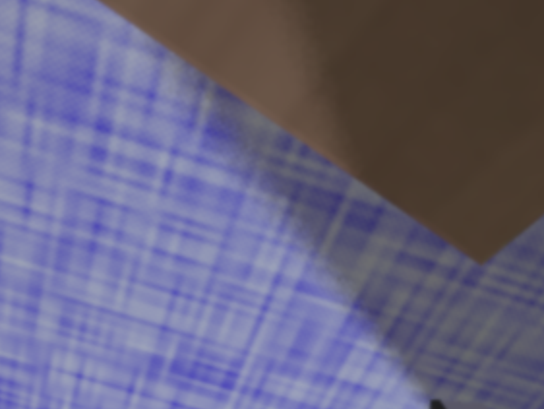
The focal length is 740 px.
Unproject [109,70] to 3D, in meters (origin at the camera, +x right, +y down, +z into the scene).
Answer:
(-0.023, -0.019, 0.107)

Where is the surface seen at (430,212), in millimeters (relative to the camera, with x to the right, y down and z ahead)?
(12, 1, 58)

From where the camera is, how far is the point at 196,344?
136 millimetres

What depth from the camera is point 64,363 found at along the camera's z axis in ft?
0.468

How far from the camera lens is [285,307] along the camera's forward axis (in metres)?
0.129

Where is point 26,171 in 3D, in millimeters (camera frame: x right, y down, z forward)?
(-40, -5, 118)

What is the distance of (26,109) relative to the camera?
112 millimetres

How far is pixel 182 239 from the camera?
123mm

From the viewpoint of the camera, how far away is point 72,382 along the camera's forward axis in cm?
14.6

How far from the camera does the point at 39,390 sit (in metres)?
0.148

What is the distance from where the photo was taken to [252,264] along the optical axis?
0.125 metres

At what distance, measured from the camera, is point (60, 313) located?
135 mm
